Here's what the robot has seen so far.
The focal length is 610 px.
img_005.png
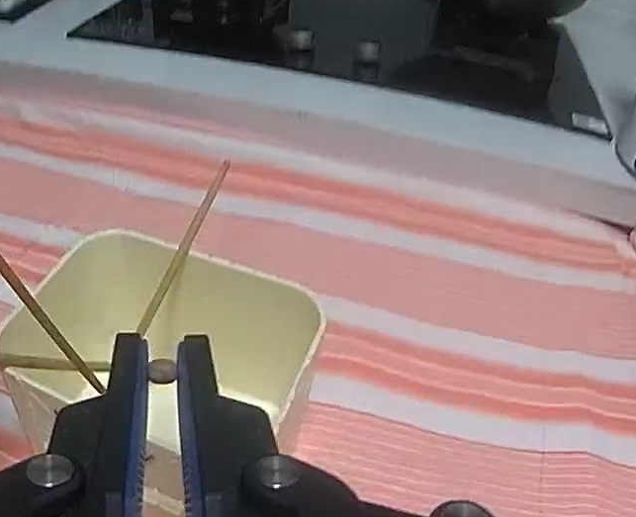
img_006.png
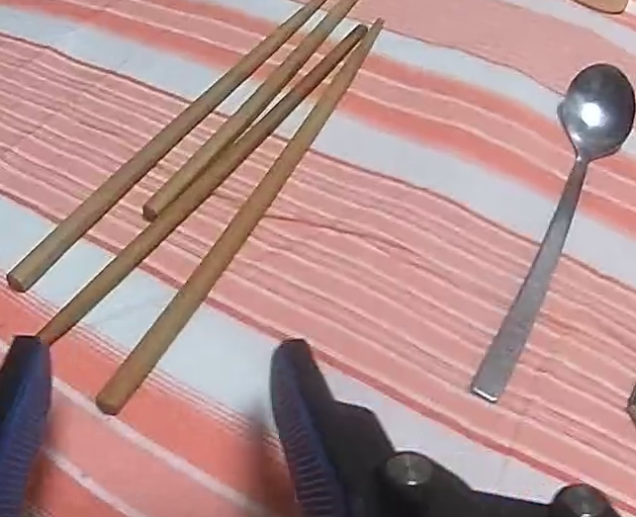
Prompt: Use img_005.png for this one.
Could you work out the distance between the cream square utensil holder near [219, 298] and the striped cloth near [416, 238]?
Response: About 273 millimetres

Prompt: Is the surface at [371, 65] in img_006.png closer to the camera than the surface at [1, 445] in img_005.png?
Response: Yes

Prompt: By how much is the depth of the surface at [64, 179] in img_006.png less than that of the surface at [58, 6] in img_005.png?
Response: 677 millimetres

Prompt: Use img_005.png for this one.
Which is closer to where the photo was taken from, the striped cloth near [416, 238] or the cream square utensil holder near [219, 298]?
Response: The cream square utensil holder

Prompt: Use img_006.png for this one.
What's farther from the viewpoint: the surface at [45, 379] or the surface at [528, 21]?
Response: The surface at [528, 21]

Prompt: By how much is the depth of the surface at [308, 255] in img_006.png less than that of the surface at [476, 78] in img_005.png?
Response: 586 millimetres

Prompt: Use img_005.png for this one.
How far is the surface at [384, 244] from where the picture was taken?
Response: About 586 millimetres

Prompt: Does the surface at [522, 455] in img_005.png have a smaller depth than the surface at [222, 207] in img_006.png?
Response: No

